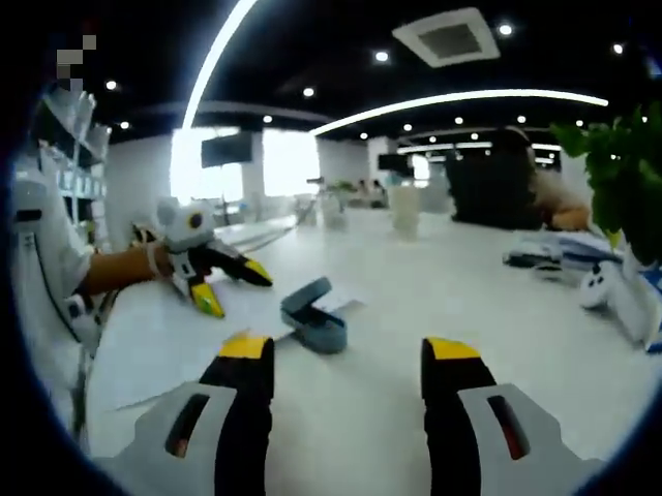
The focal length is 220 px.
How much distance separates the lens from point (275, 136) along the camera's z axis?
484.8 centimetres

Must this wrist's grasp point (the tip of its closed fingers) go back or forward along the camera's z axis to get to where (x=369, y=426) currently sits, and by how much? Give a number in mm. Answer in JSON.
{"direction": "back", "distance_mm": 39}

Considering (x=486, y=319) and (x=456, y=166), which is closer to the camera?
(x=486, y=319)

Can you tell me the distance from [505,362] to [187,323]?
0.302m

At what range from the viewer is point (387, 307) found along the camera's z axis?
0.222 meters

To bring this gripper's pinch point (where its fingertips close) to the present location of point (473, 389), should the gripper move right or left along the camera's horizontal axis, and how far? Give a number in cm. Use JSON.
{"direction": "right", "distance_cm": 3.2}

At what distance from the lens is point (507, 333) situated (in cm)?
14.4

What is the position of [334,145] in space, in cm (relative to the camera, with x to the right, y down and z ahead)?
(-27.5, -278.4, 597.7)

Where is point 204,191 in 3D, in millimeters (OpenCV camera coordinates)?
(-2894, -1019, 3815)

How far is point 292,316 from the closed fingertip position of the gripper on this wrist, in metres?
0.076

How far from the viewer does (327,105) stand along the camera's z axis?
14.265ft

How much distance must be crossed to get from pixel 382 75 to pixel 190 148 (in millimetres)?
4015

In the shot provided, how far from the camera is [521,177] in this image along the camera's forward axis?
1.529ft

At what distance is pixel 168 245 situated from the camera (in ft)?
0.769

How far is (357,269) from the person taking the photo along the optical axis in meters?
0.342

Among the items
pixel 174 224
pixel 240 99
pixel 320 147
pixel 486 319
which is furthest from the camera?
pixel 320 147

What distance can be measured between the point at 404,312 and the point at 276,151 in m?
5.513

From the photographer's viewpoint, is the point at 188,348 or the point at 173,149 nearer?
the point at 188,348

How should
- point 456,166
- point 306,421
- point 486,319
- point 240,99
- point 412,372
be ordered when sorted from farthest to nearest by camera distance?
point 240,99 → point 456,166 → point 486,319 → point 412,372 → point 306,421

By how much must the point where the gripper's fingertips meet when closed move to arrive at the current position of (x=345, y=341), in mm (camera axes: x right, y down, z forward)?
(-10, 26, 38)

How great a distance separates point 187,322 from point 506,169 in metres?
0.788

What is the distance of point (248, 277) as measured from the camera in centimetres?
27.8

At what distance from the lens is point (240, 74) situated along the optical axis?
8.309 ft

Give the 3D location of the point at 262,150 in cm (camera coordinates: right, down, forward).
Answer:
(-194.7, -215.7, 467.1)

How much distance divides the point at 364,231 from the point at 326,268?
0.303 metres

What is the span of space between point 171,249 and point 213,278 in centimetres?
9.8
